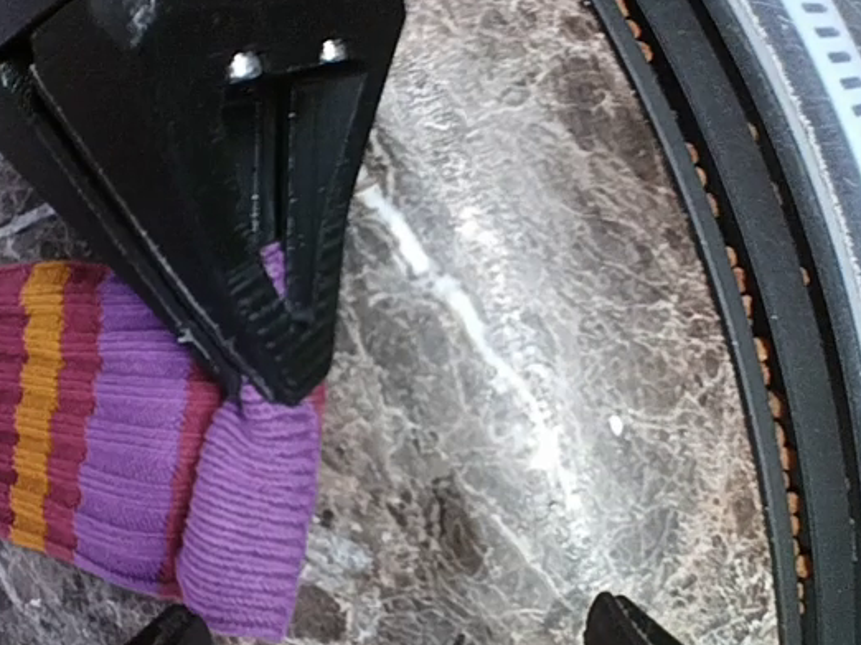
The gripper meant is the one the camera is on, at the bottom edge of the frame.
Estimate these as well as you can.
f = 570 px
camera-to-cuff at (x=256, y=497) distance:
0.11 m
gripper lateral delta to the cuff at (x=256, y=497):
0.03 m to the left
